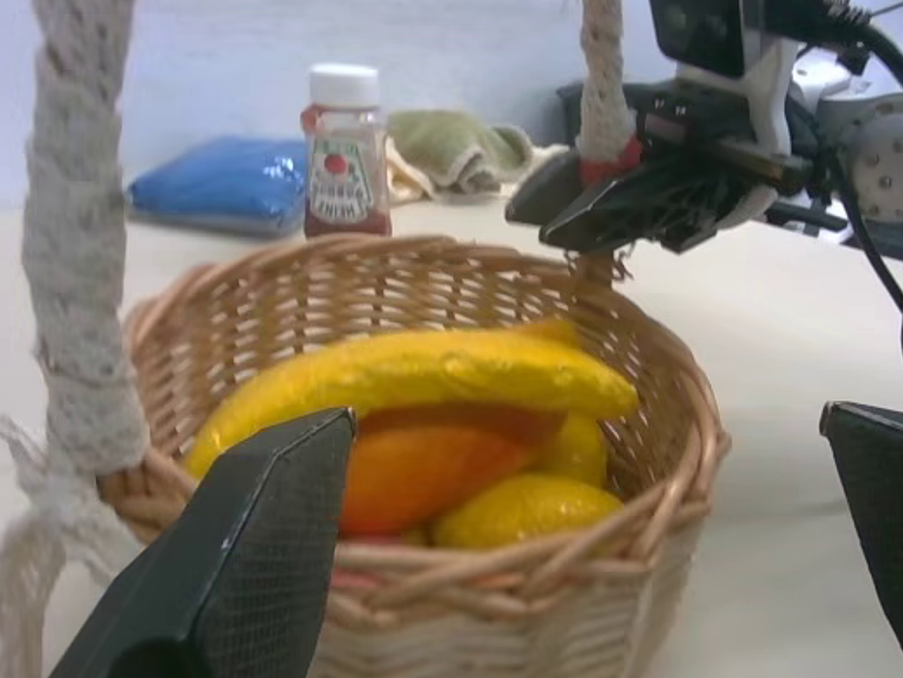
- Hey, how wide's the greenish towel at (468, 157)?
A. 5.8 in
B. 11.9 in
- A
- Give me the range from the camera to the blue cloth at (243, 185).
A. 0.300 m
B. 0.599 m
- B
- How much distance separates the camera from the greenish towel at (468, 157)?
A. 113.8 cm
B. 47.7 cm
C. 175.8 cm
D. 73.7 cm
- D
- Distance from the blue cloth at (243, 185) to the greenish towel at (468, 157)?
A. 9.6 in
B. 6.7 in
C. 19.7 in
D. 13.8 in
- A
